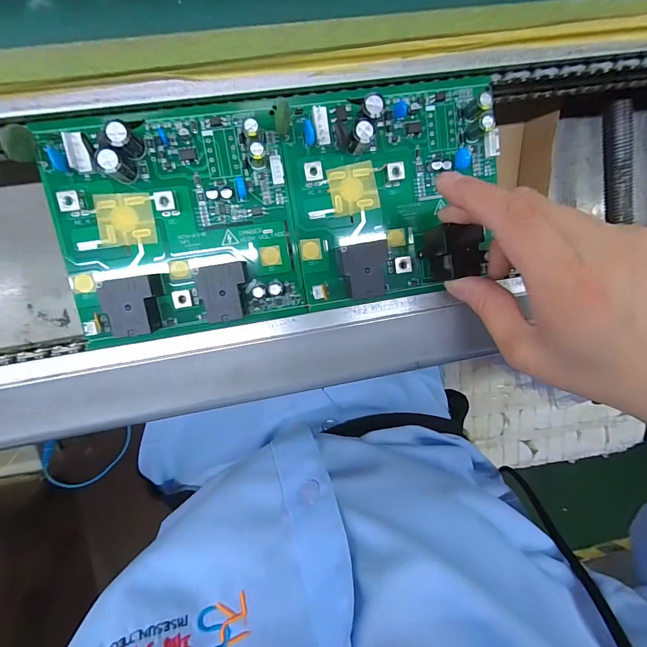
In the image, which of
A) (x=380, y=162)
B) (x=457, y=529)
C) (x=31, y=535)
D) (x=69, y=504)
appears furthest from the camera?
(x=69, y=504)

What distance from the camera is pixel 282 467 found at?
22.1 cm

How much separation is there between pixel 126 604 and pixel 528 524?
0.748 ft

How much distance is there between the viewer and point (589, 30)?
0.21 meters

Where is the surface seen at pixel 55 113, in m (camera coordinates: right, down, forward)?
(-0.141, -0.111, 0.189)

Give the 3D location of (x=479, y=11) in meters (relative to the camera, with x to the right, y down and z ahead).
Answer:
(0.086, -0.172, 0.197)

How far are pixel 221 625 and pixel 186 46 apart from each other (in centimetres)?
28.1

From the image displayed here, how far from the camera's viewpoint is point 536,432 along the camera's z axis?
2.673 feet

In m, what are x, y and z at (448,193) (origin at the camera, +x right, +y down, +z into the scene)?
(0.058, -0.061, 0.168)

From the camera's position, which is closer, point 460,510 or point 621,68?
point 460,510

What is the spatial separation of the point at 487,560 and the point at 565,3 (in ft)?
0.98

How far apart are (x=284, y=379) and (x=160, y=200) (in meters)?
0.12

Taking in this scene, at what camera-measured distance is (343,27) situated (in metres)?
0.19

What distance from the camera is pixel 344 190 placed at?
0.705 feet

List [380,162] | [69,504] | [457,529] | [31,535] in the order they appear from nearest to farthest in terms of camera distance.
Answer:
[457,529]
[380,162]
[31,535]
[69,504]

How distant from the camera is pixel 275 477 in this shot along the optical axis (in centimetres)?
21.6

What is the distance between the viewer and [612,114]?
0.30m

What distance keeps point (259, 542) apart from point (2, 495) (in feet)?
1.29

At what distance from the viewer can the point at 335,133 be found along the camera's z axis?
0.684ft

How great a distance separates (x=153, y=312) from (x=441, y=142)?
0.658ft

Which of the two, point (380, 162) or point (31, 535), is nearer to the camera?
point (380, 162)

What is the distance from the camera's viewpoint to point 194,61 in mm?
181

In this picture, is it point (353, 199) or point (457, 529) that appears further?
point (353, 199)
